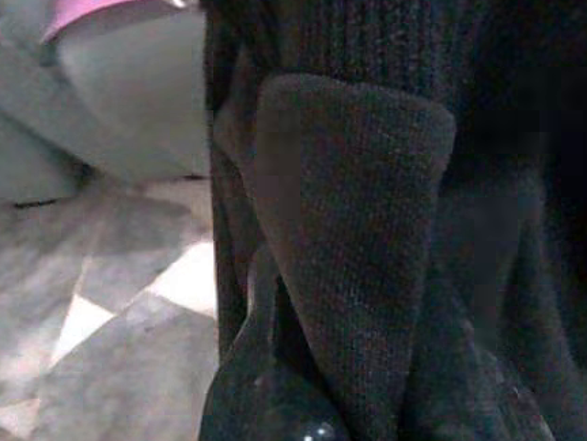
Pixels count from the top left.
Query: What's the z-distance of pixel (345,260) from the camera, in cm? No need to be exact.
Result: Maybe 6 cm.
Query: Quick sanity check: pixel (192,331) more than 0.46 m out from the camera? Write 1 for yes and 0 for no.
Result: 1
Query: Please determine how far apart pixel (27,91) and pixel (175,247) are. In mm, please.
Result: Roughly 355 mm in a straight line.
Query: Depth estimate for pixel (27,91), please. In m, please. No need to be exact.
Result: Looks like 0.72 m.
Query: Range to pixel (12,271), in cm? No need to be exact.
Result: About 107 cm from the camera.
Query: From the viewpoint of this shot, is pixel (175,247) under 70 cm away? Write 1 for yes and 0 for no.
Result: 0
